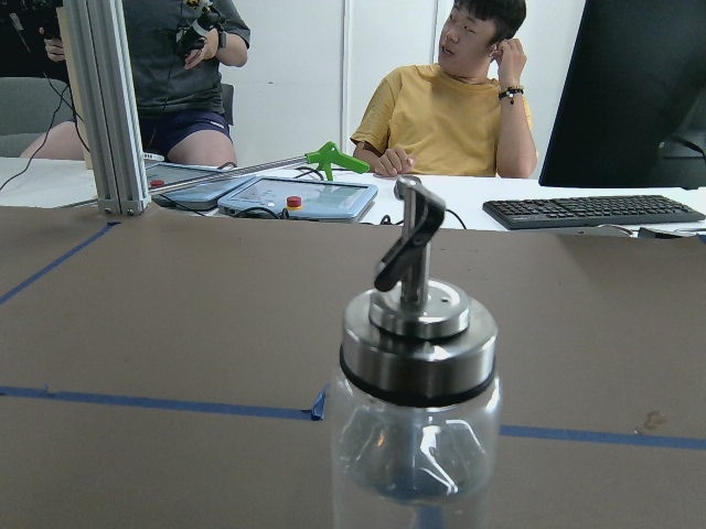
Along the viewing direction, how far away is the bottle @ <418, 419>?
15.3 centimetres.
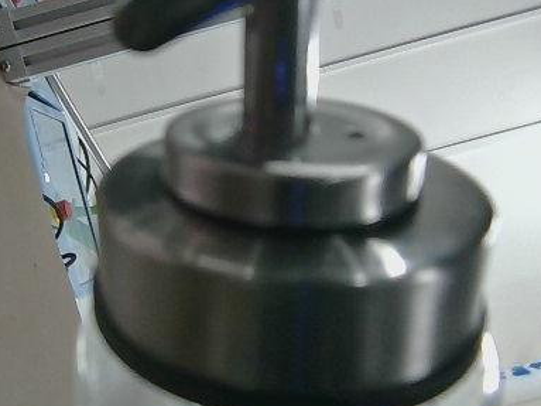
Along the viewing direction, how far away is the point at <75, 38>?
55.4 centimetres.
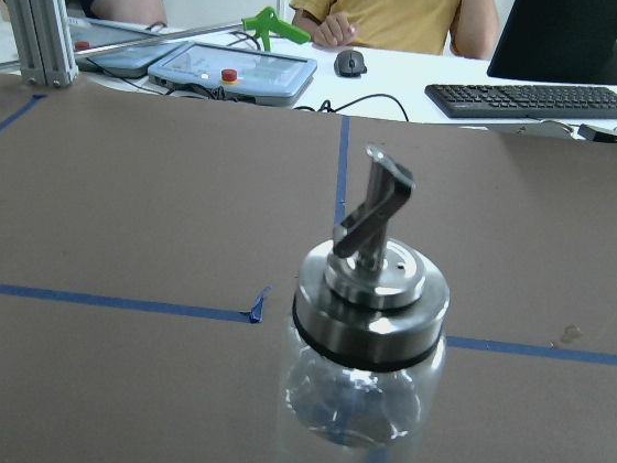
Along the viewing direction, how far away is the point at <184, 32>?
106.7 centimetres.
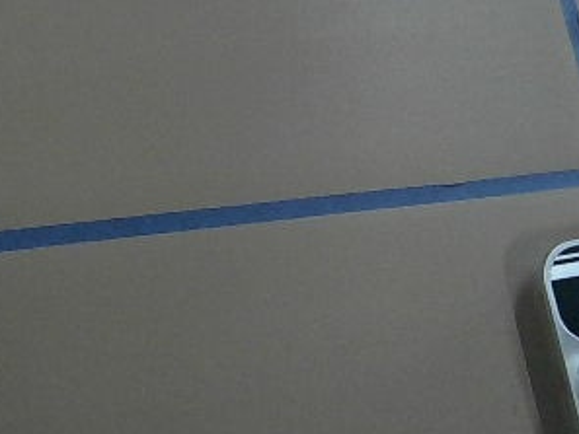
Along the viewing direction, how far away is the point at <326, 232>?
46.2 centimetres.
